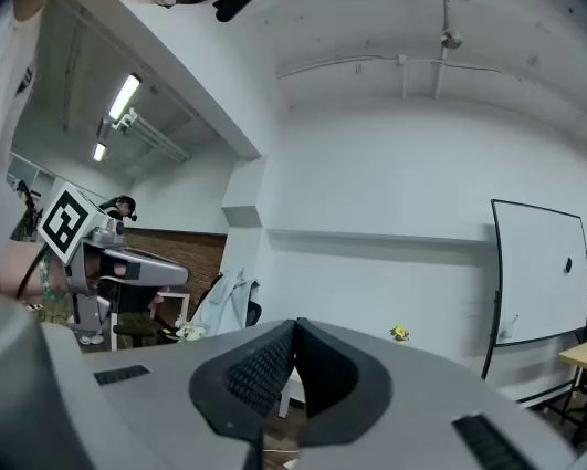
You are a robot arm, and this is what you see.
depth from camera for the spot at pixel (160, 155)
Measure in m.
Estimated at 3.166 meters.

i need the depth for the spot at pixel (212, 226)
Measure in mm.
Close to 1745 millimeters.

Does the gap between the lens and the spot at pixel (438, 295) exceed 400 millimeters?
Yes.

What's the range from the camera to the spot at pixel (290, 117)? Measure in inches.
It's about 72.5 inches away.

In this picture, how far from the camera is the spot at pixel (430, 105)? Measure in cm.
The spot at pixel (430, 105) sits about 120.4 centimeters away.

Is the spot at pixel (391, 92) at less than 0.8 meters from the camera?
No.

